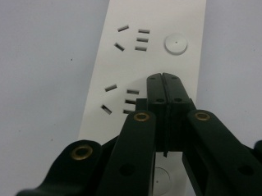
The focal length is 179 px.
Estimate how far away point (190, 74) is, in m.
0.111
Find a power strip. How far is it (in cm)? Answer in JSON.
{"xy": [152, 48], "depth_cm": 11.5}
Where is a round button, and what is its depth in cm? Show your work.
Position in the image: (176, 43)
Opposite edges: (164, 44), (187, 44)
Apparent span = 187 - 164 = 23 px
Physical span ≈ 1.5 cm
Distance = focal length * physical span / apparent span = 179 * 1.5 / 23 = 11.7 cm
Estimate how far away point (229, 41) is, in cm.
15.1
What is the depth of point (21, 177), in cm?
13.3
